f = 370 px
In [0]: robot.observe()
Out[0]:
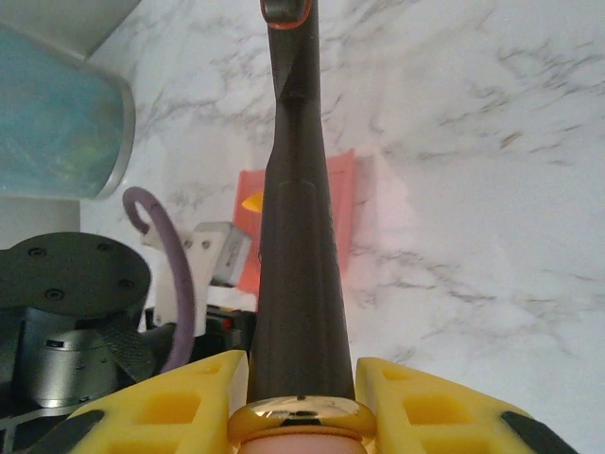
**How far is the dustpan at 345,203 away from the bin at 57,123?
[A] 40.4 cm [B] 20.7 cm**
A

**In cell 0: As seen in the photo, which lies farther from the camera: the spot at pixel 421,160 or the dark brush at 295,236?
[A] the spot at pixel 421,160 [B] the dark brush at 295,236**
A

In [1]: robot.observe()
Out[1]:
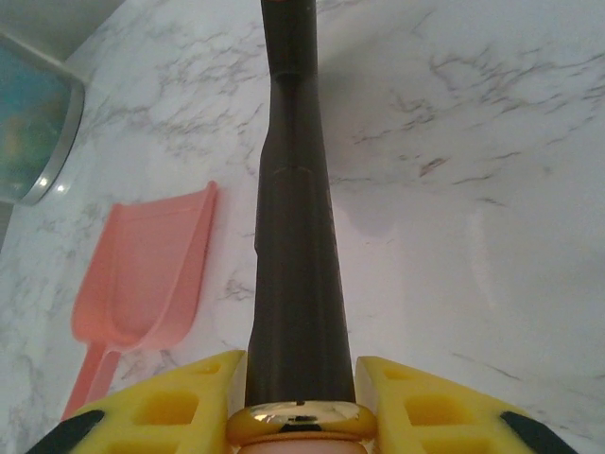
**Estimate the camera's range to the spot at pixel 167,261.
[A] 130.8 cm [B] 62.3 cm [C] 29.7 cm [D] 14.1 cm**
C

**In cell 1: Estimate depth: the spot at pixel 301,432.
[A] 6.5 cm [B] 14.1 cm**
A

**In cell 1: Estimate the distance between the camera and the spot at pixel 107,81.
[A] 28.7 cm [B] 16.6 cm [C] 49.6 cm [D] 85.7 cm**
C

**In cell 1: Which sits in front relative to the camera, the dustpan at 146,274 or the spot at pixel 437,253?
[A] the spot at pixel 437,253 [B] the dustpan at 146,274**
A

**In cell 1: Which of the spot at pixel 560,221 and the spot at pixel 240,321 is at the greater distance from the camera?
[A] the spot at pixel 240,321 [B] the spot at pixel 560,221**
A

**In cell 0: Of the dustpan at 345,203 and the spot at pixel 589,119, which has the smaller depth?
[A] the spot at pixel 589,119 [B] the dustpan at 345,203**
A

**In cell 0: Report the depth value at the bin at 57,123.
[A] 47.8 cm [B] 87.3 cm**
A

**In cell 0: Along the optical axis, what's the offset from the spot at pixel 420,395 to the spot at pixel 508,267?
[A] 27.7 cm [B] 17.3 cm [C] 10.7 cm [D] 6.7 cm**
B

